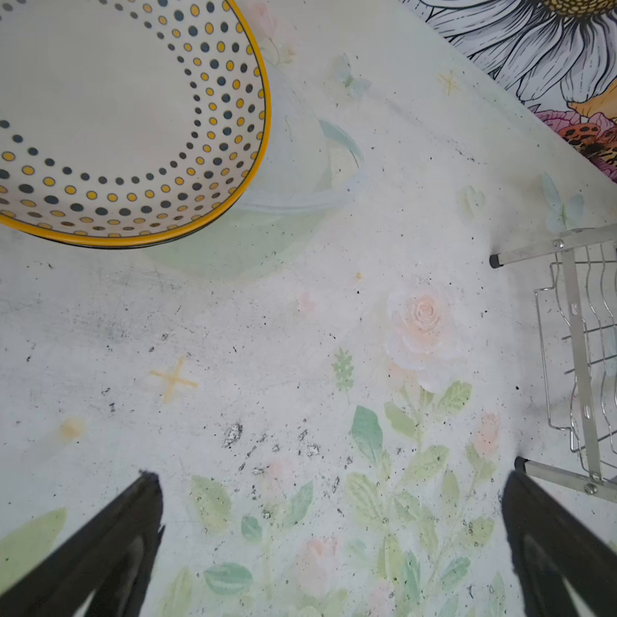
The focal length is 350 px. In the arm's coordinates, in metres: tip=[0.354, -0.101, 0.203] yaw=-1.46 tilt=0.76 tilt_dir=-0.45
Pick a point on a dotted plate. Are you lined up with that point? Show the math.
Dotted plate: at (66, 107)
Going straight down, the gripper lands at: (215, 407)
Offset right in the image ≈ -0.103 m
Offset up in the image ≈ 0.178 m
Image right, in the arm's axes = (cos(yaw), sin(yaw)) = (cos(-1.46), sin(-1.46)) = (0.111, -0.994)
Image up, in the arm's axes = (-sin(yaw), cos(yaw)) = (0.994, 0.111)
Move = offset right · image right + offset up · image up = -0.103 · (0.111, -0.994) + 0.178 · (0.994, 0.111) = (0.165, 0.122) m
Goal = tip + move = (0.354, -0.101) + (0.165, 0.122) = (0.519, 0.021) m
Length of the move = √(0.165² + 0.122²) = 0.205 m
Lined up (within 0.02 m)? 0.205 ≥ 0.02, so no
